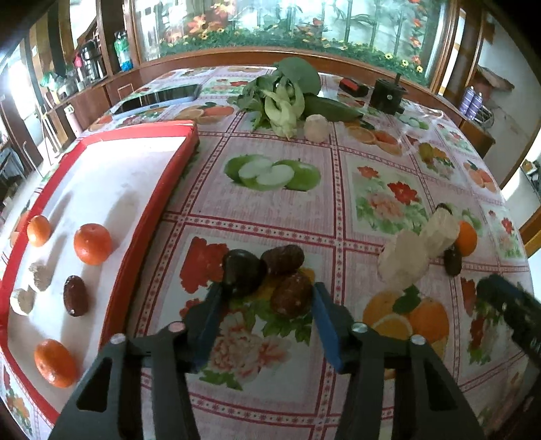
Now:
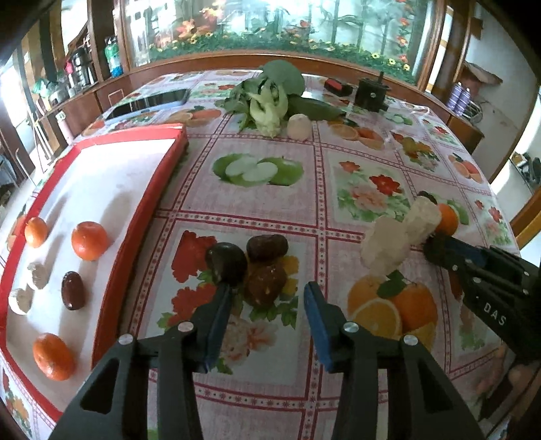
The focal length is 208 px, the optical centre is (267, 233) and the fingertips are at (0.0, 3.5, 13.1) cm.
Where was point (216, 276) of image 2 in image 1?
[230, 287]
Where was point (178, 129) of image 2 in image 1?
[189, 126]
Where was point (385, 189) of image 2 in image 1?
[403, 197]
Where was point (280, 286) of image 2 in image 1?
[296, 302]
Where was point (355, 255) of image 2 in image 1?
[373, 268]
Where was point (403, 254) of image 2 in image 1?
[422, 271]
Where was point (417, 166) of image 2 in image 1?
[433, 173]
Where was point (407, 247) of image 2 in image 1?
[426, 263]
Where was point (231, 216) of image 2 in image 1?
[245, 223]
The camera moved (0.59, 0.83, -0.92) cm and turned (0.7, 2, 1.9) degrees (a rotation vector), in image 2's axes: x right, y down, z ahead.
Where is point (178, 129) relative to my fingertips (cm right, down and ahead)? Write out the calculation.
Same point in image 1: (189, 126)
Lens distortion: too large to triangulate
Estimated depth: about 18.6 cm
Right of the camera: about -9.4 cm
Down from the camera: about -11.0 cm
From the fingertips = (right, down, depth) - fingertips = (-9.4, -11.0, 18.6) - (0.0, 3.5, 13.1) = (-9.4, -14.5, 5.5) cm
If I closed now, would that point be between the fingertips? no
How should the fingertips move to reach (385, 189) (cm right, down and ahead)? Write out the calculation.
Same point in image 1: (403, 197)
Lens distortion: too large to triangulate
Estimated depth: about 19.1 cm
Right of the camera: about 12.5 cm
Down from the camera: about -4.7 cm
From the fingertips = (right, down, depth) - fingertips = (12.5, -4.7, 19.1) - (0.0, 3.5, 13.1) = (12.5, -8.2, 6.0) cm
If I closed now, would that point be between the fingertips? no
